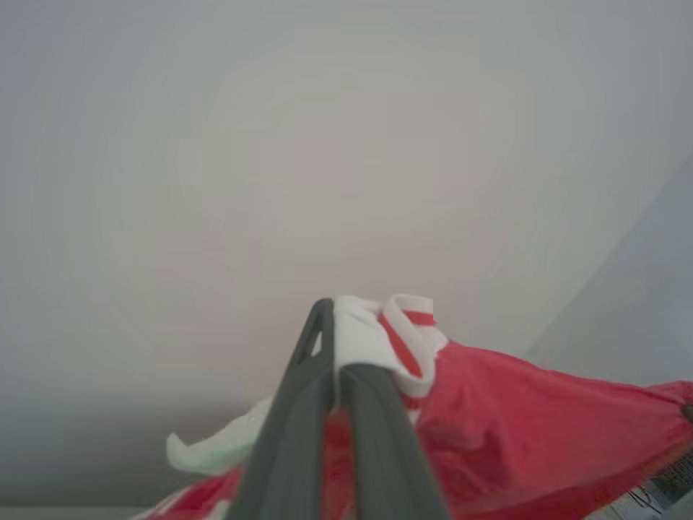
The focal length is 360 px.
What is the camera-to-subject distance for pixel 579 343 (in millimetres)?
540

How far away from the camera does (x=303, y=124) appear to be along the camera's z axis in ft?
0.918

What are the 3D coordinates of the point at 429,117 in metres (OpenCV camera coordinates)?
(0.072, -0.124, 0.307)

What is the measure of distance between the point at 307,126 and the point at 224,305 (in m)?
0.186

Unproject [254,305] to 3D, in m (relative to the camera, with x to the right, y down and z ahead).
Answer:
(-0.092, 0.046, 0.354)

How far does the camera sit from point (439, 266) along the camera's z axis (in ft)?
1.291

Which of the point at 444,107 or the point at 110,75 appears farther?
the point at 444,107

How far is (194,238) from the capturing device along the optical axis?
0.303m

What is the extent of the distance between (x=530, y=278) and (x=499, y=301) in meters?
0.047

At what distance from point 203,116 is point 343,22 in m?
0.123

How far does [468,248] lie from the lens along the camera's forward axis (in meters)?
0.393

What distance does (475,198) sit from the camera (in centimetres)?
36.3

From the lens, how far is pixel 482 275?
419mm

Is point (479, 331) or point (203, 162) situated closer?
point (203, 162)

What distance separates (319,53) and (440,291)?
276mm

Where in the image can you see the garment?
(528, 418)

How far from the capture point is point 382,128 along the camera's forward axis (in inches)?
11.82
